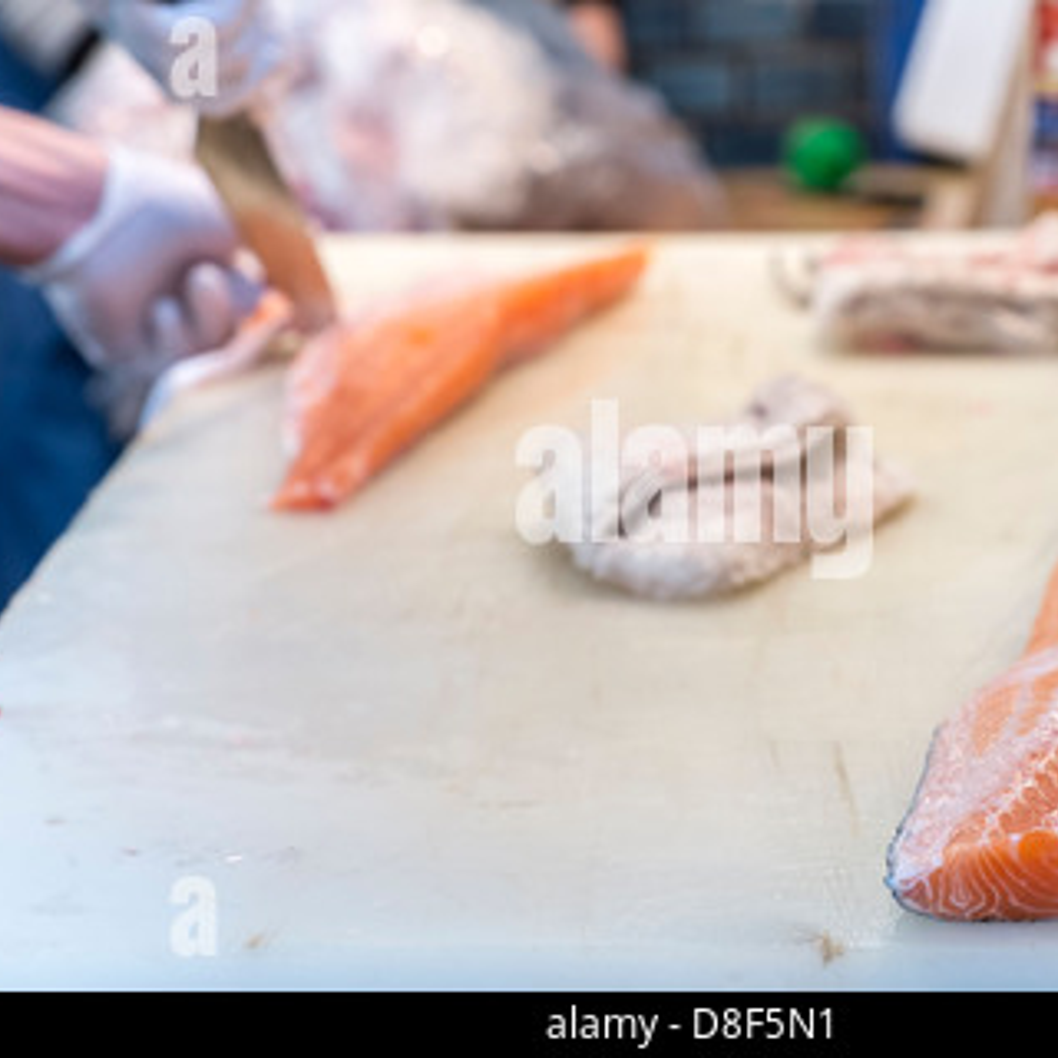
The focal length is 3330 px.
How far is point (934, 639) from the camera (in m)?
2.02
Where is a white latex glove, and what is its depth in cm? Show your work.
Location: (150, 269)
Edges: (110, 371), (190, 166)
Span in the image = sqrt((190 - 110)^2 + (371 - 166)^2) = 220 px
True span ≈ 16.9 cm
Depth = focal length * true span / span in the image = 3330 * 16.9 / 220 = 255.8 cm
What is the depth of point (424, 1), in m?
3.38
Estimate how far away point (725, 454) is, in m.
2.13
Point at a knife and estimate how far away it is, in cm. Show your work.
Location: (266, 216)
Edges: (209, 117), (325, 325)
Span in the image = sqrt((325 - 209)^2 + (325 - 117)^2) = 238 px
True span ≈ 17.6 cm
Depth = focal length * true span / span in the image = 3330 * 17.6 / 238 = 246.3 cm
